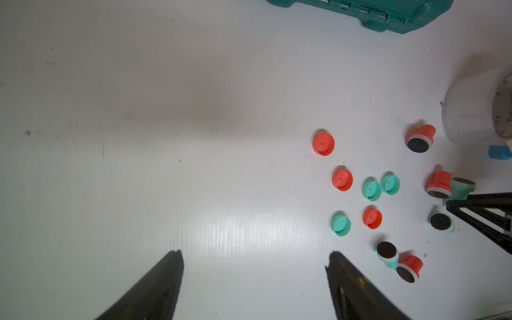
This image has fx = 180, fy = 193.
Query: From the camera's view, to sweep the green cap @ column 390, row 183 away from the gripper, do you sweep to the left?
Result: No
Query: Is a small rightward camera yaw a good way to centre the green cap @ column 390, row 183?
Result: Yes
